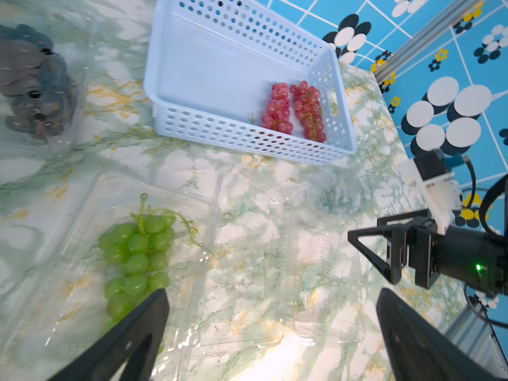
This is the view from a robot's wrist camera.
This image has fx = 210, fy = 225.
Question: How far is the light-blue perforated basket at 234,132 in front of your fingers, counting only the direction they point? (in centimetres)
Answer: 23.5 cm forward.

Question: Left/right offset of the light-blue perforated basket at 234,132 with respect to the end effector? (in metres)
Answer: Something like 0.047 m left.

